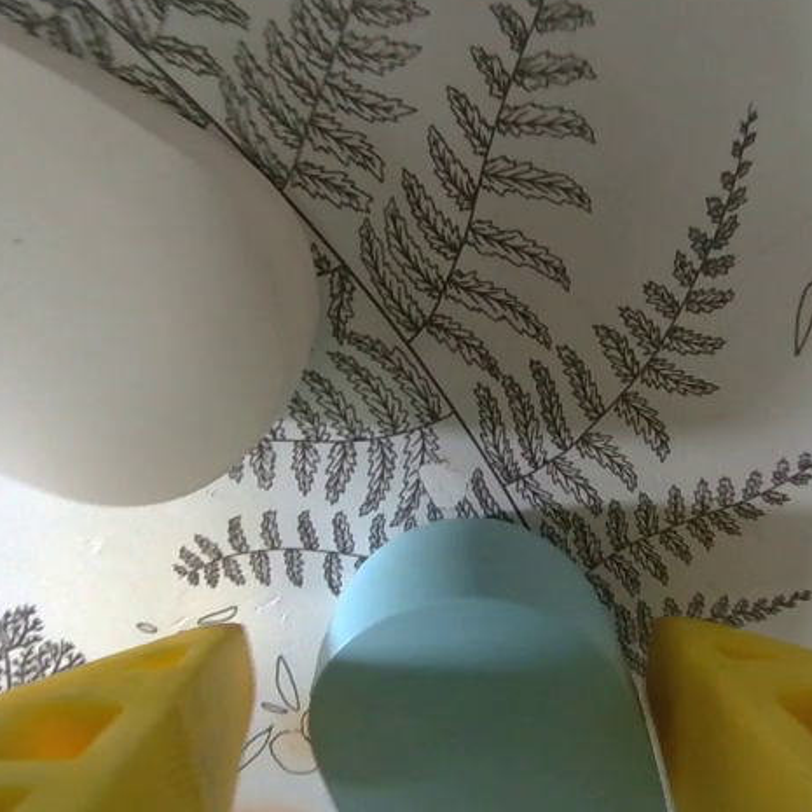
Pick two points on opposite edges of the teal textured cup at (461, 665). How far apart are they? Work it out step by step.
Real size ≈ 3.6 cm
Endpoints: (318, 665), (624, 665)
Apparent size = 624 - 318 = 306 px
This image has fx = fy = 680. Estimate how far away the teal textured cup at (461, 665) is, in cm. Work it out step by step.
Distance = focal length × real size / apparent size = 680 × 3.6 / 306 = 8.0 cm
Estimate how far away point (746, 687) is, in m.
0.069
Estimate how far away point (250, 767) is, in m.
0.115
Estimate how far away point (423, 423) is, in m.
0.094
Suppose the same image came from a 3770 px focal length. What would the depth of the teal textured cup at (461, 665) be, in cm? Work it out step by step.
Distance = focal length × real size / apparent size = 3770 × 3.6 / 306 = 44.4 cm
